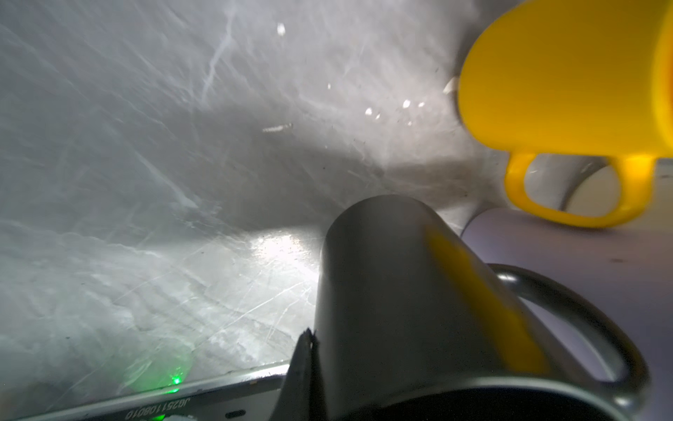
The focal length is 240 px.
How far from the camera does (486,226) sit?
0.176 m

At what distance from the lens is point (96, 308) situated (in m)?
0.161

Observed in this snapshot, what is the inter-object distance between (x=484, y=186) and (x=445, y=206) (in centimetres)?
3.6

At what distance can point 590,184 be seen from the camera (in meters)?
0.195

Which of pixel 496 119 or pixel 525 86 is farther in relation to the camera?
pixel 496 119

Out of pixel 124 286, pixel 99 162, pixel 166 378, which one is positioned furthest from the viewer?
pixel 166 378

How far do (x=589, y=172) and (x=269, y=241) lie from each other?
0.907 feet

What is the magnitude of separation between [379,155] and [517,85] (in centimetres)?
8.0

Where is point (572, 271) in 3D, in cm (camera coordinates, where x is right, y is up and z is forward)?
(12.8, -2.8, 12.0)

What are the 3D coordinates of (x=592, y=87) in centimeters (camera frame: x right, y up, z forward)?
(10.5, 4.6, 9.2)

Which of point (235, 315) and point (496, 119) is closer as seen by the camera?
point (496, 119)

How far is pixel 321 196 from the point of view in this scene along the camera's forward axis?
0.553ft

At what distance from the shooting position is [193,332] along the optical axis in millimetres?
177

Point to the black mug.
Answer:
(400, 292)

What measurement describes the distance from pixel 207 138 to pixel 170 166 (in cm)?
2.8

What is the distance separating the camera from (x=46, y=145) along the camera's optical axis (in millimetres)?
134

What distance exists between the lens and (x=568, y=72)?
9.8 centimetres

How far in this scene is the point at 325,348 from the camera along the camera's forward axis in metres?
0.069
